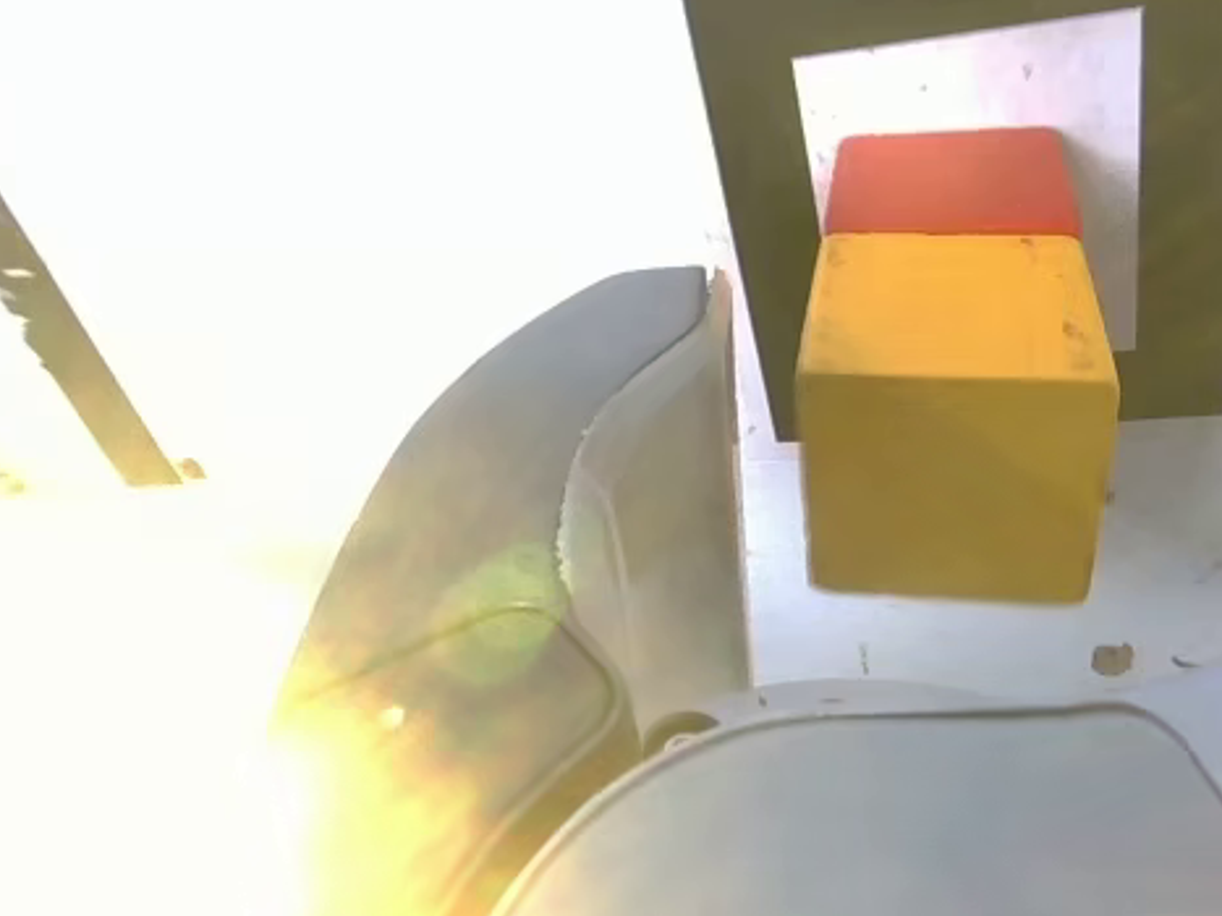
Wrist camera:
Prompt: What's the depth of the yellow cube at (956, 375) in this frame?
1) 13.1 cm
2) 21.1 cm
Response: 1

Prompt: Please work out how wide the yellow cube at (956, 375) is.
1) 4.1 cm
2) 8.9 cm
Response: 1

